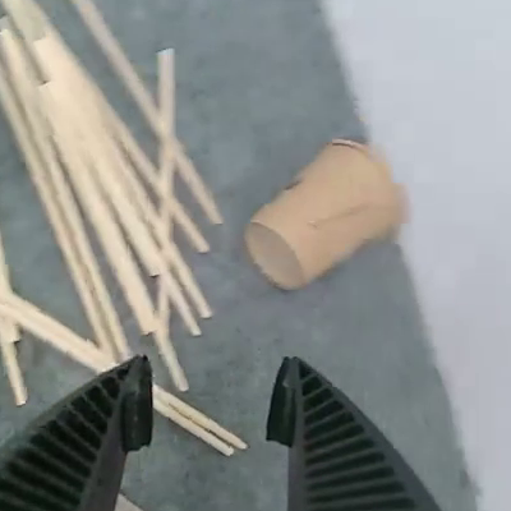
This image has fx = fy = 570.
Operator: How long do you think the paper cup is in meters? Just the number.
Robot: 0.104
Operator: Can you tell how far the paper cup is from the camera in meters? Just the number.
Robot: 0.355
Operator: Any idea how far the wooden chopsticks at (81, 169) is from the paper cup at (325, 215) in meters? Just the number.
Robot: 0.149
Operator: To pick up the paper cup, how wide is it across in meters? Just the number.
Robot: 0.061
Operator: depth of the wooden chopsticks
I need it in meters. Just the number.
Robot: 0.326
